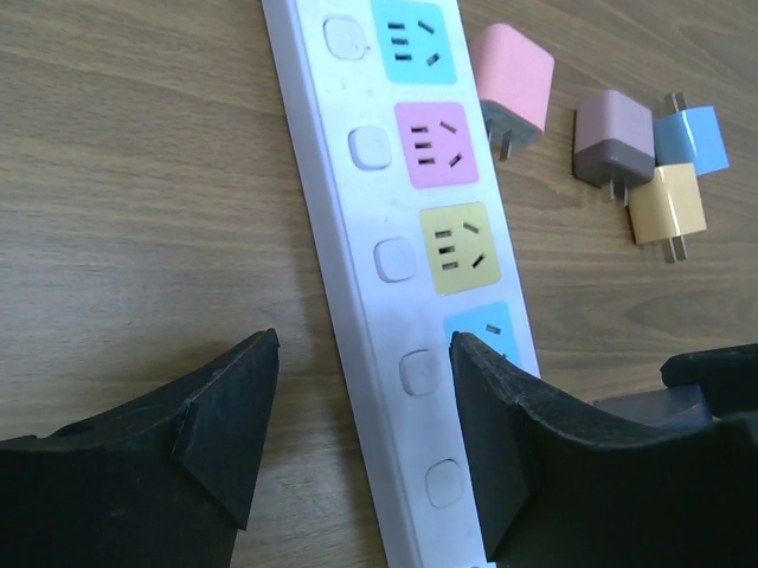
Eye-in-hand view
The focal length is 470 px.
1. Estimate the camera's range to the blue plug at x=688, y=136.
About 0.284 m
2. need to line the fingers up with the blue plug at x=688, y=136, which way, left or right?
Right
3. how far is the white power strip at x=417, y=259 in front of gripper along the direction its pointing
About 0.036 m
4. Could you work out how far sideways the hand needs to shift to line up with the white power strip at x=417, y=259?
Right by 0.019 m
